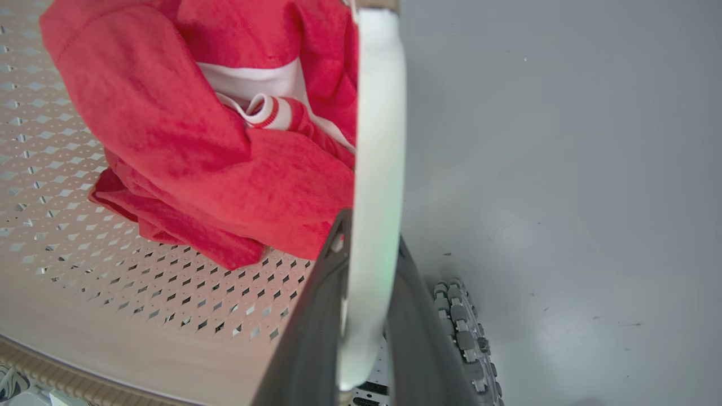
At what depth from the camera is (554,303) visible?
467 millimetres

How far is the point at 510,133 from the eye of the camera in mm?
397

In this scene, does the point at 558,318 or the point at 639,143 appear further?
the point at 558,318

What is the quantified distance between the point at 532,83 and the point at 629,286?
1.193ft

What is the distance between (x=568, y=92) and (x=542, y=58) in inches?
2.25

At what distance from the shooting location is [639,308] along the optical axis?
1.431 feet

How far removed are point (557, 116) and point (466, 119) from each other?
4.74 inches

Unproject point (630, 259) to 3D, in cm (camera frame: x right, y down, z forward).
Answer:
(42.2, 9.2, 41.4)

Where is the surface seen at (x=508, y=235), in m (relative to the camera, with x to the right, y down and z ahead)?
(0.241, 0.057, 0.446)

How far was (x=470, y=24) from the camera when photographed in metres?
0.363

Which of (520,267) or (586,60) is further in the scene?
(520,267)

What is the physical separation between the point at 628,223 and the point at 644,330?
214 millimetres

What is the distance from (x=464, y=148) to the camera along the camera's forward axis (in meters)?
0.417

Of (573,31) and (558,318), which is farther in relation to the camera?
(558,318)

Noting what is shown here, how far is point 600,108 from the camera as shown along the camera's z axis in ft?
1.182

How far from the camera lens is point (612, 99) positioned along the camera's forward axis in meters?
0.354

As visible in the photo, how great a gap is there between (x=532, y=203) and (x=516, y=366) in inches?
13.39

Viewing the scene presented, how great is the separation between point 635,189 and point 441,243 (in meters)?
0.284

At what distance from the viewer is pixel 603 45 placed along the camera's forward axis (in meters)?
0.337

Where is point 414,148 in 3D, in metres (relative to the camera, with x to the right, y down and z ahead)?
(0.086, -0.080, 0.431)

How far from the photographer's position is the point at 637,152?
14.40 inches
